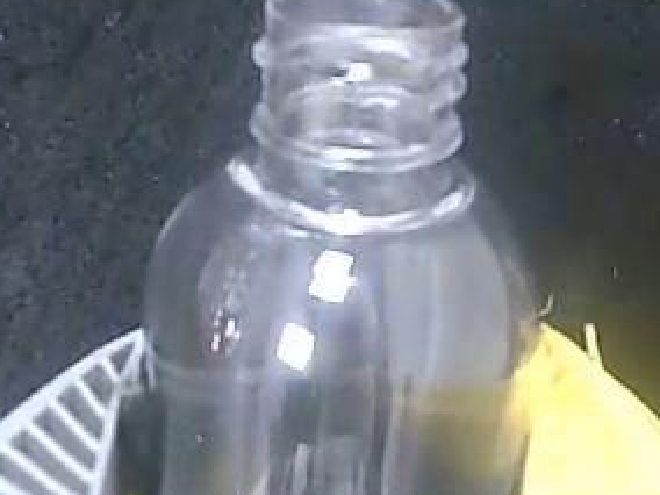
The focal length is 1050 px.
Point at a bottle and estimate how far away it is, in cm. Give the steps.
Position in the image: (340, 310)
Opposite edges: (152, 383), (507, 383)
Apparent span = 507 - 152 = 355 px
True span ≈ 3.6 cm
Depth = focal length · true span / apparent span = 1050 · 3.6 / 355 = 10.6 cm
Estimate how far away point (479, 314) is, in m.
0.105
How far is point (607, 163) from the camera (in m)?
0.177
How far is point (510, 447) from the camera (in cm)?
10.7
